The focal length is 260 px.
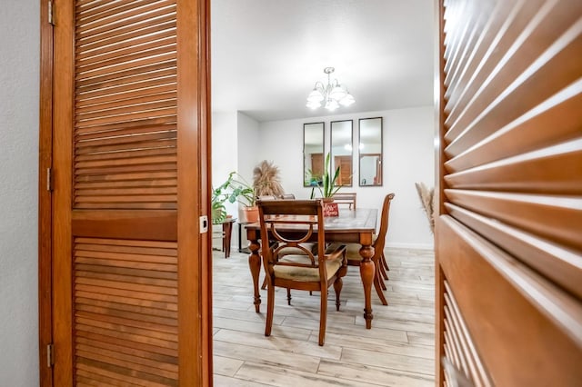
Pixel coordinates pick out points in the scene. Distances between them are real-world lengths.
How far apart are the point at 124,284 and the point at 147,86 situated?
81cm

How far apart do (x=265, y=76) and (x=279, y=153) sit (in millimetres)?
2083

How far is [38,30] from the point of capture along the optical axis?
1153 mm

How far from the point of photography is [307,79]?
3.20 meters

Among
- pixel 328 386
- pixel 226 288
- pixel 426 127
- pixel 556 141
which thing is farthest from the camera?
pixel 426 127

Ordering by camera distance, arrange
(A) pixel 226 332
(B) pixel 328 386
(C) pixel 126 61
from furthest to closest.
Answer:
(A) pixel 226 332, (B) pixel 328 386, (C) pixel 126 61

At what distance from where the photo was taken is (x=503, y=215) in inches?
12.3

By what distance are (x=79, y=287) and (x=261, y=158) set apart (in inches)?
168

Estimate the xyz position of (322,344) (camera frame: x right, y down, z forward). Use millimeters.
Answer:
(210, 1014, 1721)

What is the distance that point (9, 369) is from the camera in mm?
1101

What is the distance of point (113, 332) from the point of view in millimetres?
1072

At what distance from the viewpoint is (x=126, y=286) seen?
3.47 feet

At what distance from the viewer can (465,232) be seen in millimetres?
449

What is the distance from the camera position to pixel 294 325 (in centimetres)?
199

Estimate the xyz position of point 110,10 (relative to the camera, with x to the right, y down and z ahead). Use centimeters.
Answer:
(-76, -77, 108)

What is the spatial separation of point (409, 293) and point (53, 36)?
3.11 meters

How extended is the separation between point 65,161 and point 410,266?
3.64 meters

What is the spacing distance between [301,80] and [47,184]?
2.78 meters

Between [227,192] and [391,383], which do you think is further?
[227,192]

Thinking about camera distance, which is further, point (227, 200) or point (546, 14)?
point (227, 200)

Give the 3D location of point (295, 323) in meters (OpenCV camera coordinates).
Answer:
(0.03, 1.03, 2.02)

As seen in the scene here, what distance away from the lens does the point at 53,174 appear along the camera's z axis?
3.72 feet

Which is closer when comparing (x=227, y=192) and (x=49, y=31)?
(x=49, y=31)
